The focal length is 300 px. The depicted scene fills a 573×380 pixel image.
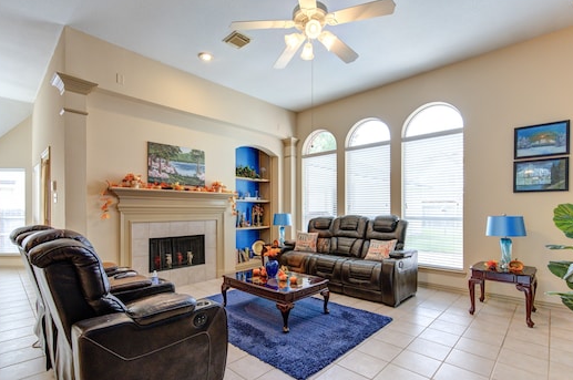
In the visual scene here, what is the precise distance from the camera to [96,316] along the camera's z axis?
1.60 metres

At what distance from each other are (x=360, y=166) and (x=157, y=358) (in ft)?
15.2

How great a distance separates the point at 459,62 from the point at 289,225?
3.83 m

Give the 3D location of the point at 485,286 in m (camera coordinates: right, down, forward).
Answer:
(2.76, 1.34, 4.02)

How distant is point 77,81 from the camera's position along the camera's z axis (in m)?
3.57

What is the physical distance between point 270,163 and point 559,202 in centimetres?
478

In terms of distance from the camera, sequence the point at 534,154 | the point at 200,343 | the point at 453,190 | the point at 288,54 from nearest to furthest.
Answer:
the point at 200,343
the point at 288,54
the point at 534,154
the point at 453,190

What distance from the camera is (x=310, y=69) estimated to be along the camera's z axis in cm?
461

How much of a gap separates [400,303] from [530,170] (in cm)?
235

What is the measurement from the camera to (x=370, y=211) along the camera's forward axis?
534 centimetres

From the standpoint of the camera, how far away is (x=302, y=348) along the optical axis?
2.58m

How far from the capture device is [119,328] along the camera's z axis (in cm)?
154

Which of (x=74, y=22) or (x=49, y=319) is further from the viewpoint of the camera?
(x=74, y=22)

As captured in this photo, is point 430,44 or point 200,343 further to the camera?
point 430,44

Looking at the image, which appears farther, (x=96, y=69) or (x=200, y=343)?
(x=96, y=69)

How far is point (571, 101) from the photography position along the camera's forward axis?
358 centimetres

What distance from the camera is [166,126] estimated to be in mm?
4645

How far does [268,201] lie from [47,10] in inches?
177

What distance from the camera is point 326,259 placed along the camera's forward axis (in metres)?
4.34

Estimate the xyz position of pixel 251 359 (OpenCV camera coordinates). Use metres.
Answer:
(-0.30, 1.44, 2.42)

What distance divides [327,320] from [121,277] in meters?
2.19

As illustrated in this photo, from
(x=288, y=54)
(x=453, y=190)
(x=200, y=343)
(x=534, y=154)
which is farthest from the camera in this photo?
(x=453, y=190)

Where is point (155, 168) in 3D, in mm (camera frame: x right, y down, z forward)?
(-1972, -304, 4470)
